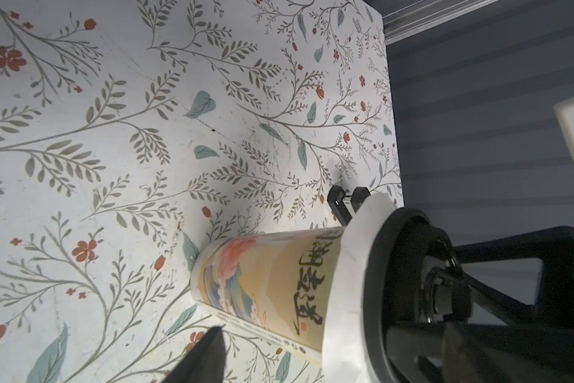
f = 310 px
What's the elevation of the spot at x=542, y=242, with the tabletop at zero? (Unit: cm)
Around 23.2 cm
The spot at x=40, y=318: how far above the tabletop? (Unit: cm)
Around 0.0 cm
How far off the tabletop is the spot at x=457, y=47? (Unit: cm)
Around 10.9 cm
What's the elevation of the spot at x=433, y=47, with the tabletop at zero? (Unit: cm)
Around 6.8 cm
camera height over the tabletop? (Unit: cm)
Around 24.7 cm
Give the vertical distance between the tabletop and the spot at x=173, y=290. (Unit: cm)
Around 0.0 cm
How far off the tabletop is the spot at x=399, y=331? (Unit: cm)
Around 18.4 cm
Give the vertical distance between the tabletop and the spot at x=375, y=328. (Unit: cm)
Around 17.3 cm
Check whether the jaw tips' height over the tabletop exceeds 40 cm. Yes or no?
No
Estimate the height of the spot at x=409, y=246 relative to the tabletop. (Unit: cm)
Around 18.3 cm
